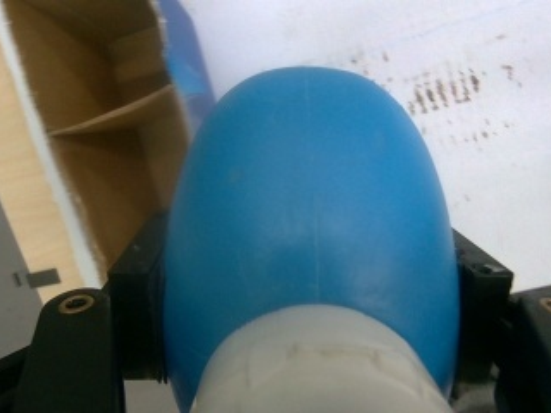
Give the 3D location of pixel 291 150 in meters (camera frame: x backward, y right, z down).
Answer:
(-0.074, 0.003, -0.011)

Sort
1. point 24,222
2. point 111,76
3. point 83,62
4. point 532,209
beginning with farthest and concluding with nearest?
1. point 24,222
2. point 532,209
3. point 111,76
4. point 83,62

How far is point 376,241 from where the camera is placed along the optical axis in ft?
0.229

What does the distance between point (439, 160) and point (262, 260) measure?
391 mm

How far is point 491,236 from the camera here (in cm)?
42.7

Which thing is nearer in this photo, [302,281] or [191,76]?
[302,281]

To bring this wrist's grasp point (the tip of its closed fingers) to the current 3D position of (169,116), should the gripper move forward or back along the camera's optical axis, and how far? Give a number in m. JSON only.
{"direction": "forward", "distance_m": 0.283}

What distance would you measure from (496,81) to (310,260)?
0.416 meters

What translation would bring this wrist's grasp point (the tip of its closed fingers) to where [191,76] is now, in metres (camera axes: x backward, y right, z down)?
(-0.185, -0.070, -0.113)

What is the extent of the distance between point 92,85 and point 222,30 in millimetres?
145

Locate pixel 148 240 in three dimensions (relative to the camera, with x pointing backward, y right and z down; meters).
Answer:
(-0.083, -0.029, 0.008)

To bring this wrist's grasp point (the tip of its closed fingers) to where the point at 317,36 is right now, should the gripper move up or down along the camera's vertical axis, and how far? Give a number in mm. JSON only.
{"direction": "up", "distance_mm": 182}

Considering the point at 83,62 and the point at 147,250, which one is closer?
the point at 147,250

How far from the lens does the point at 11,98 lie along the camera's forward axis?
0.416 metres

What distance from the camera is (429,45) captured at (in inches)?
15.27

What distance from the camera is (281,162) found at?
0.073 metres

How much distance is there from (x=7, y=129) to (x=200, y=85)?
0.274 m

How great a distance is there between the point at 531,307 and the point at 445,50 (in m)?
0.385

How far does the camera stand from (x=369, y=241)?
70 millimetres

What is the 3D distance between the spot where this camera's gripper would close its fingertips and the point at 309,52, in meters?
0.325

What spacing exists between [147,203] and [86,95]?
0.387ft

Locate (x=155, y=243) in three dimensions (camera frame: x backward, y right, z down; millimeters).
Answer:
(-82, -27, 8)

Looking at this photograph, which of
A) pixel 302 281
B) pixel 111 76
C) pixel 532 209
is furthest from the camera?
pixel 532 209

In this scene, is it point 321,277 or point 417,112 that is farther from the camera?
point 417,112

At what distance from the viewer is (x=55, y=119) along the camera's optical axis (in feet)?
0.859

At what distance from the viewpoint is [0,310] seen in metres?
1.178

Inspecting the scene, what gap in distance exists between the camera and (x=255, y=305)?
66mm
